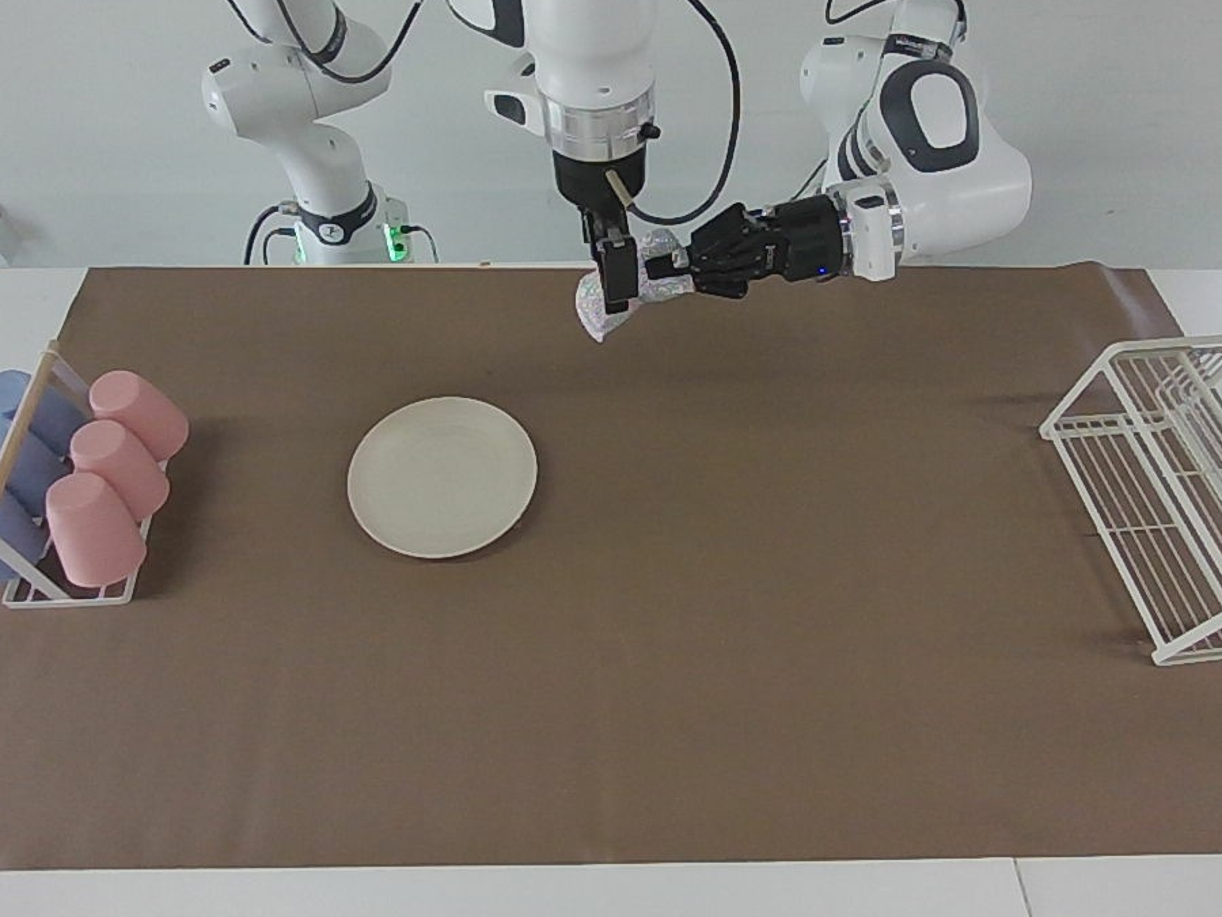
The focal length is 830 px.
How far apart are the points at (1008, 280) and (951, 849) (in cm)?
81.9
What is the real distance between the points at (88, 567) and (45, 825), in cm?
24.3
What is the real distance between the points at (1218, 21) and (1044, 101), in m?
0.319
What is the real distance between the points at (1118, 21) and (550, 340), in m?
1.353
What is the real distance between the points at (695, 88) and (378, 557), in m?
1.215
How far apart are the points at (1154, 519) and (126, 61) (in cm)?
188.2
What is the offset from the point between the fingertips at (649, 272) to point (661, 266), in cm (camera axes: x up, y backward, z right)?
0.2, 1.7, 1.0
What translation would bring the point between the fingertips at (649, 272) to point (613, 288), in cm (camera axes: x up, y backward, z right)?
-3.2, 9.8, -3.7
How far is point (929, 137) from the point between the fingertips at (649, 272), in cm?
27.2
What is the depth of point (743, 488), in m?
1.028
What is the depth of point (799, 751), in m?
0.847
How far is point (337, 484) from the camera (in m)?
1.011
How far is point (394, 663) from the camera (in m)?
0.892
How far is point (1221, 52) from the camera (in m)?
1.692
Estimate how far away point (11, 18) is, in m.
1.537
